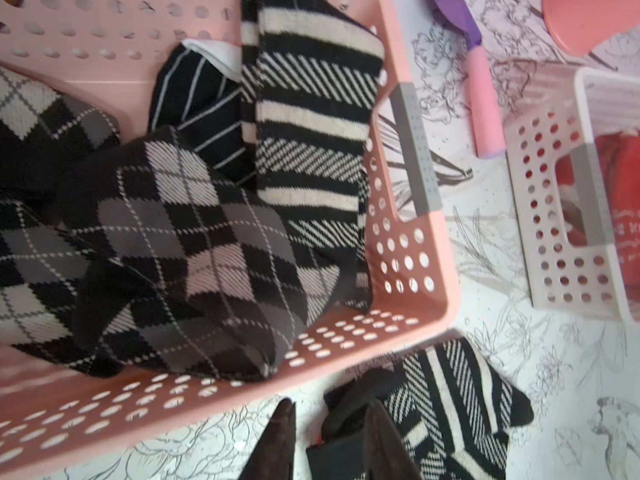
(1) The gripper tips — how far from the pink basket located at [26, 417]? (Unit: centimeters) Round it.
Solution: 17
